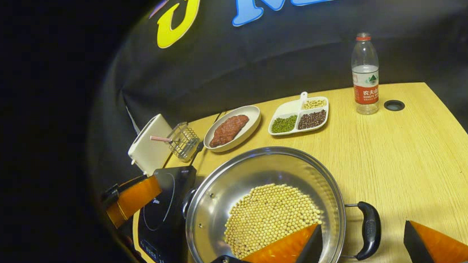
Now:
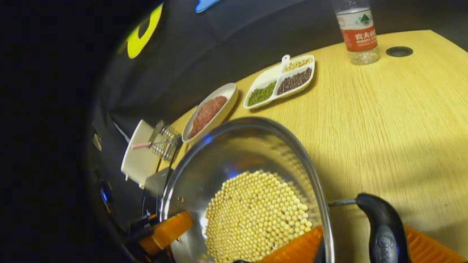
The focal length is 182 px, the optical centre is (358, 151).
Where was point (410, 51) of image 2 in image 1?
[403, 105]
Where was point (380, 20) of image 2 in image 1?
[384, 71]
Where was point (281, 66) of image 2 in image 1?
[300, 102]
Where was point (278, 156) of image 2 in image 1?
[304, 176]
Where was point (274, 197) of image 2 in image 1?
[295, 203]
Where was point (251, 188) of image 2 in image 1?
[276, 195]
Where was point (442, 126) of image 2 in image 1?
[412, 169]
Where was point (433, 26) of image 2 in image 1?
[427, 78]
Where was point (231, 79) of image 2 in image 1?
[253, 101]
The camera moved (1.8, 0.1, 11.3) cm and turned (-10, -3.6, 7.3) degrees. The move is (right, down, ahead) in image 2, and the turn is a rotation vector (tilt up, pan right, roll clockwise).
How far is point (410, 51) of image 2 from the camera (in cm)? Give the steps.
Match in image 1: (403, 105)
Lens distortion: too large to triangulate
Estimated depth ~ 31.1 cm
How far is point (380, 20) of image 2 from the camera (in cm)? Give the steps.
Match in image 1: (384, 71)
Lens distortion: too large to triangulate
Estimated depth ~ 35.9 cm
